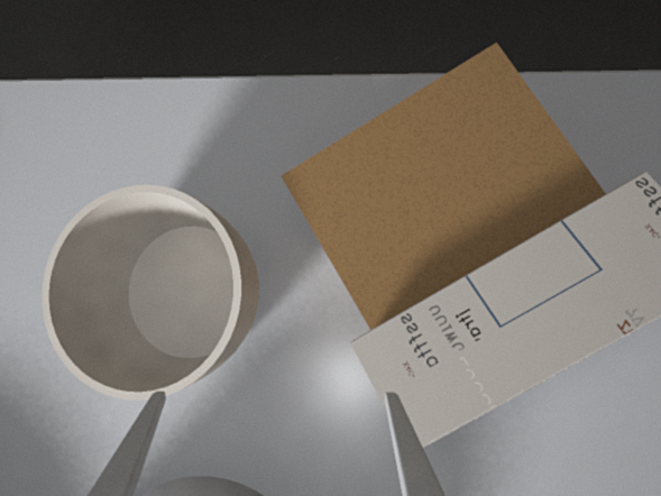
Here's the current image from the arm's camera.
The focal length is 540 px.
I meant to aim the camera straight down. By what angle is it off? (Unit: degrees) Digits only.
9
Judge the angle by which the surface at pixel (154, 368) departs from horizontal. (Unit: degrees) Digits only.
79
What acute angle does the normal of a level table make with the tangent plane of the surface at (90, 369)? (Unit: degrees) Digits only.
2
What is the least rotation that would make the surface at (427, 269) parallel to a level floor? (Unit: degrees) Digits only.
0
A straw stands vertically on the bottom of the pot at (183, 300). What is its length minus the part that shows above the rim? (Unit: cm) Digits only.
6.4
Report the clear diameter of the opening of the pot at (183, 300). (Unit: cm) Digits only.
9.5
